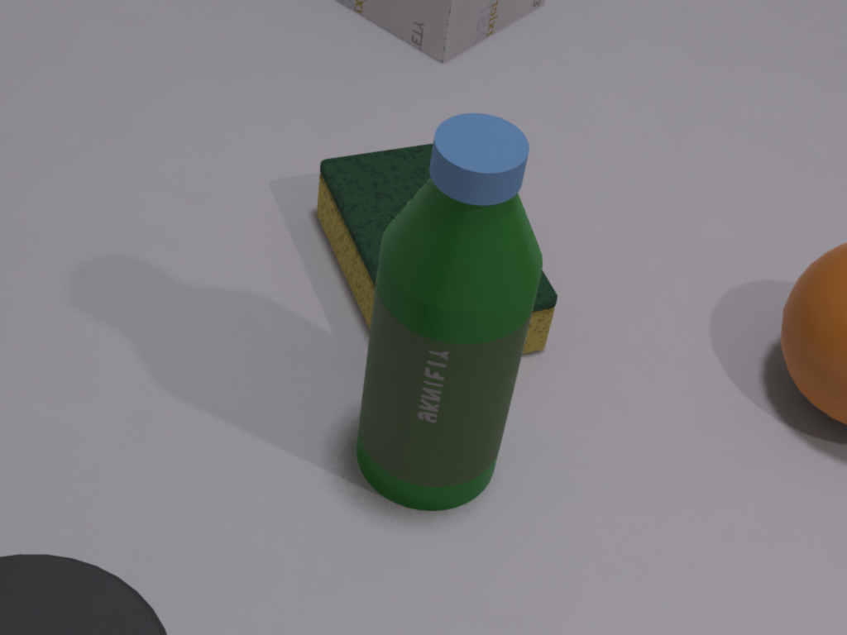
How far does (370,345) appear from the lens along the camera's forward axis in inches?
18.95

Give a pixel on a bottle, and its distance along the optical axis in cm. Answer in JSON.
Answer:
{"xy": [450, 320], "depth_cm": 44.1}

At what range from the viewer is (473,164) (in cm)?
41.5

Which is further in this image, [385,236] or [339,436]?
[339,436]

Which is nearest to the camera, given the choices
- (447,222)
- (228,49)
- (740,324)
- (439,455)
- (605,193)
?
(447,222)

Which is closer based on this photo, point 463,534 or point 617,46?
point 463,534

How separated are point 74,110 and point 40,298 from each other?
0.13 meters

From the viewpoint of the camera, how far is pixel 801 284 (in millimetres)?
551

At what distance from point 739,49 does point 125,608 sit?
21.05 inches

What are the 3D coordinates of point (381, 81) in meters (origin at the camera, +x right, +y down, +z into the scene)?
(-0.022, -0.123, 0.704)

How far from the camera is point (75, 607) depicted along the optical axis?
1.148ft

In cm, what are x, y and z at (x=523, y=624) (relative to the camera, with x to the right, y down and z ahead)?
(3.6, 11.0, 48.4)

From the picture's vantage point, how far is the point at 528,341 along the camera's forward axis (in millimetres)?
570

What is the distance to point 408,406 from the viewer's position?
47.6 centimetres

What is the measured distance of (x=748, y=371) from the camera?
585 mm

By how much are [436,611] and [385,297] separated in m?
0.12

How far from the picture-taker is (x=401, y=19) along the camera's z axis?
2.376ft

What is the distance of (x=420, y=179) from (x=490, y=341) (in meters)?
0.17
